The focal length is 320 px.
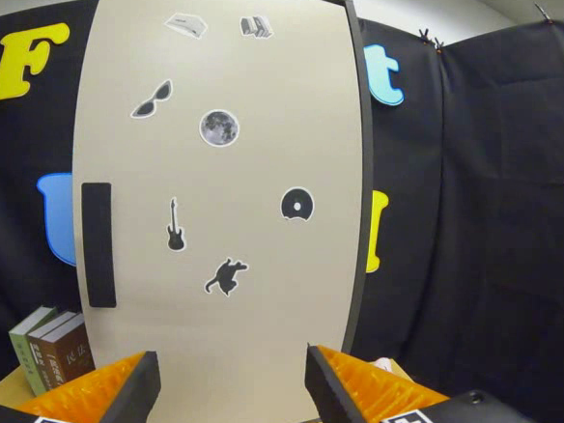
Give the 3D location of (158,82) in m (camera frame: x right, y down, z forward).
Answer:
(-0.114, -0.145, 0.267)

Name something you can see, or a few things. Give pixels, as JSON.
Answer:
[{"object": "dark handle", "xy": [97, 245]}, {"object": "cabinet door", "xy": [224, 247]}]

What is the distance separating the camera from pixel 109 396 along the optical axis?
90 millimetres

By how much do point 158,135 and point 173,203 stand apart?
0.07 metres

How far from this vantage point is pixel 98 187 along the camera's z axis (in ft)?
0.81

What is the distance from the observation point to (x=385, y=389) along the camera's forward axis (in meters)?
0.10

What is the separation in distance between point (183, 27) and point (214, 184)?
0.20 metres

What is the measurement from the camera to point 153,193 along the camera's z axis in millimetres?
275

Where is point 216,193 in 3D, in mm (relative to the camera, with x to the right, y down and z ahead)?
(-62, -20, 300)

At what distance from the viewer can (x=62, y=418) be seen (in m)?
0.07

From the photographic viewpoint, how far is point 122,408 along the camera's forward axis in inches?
3.29

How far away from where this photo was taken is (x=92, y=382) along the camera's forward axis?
0.09 meters

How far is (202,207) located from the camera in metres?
0.29
